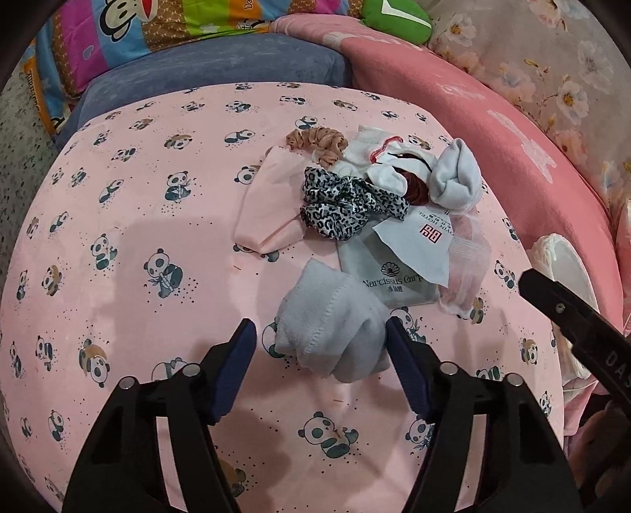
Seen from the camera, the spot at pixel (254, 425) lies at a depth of 11.2 centimetres.
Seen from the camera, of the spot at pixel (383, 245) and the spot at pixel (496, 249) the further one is the spot at pixel (496, 249).
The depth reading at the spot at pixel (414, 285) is 16.9 centimetres.
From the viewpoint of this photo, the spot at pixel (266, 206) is 16.9 centimetres away.
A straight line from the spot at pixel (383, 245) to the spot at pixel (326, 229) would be 5.3 centimetres long.
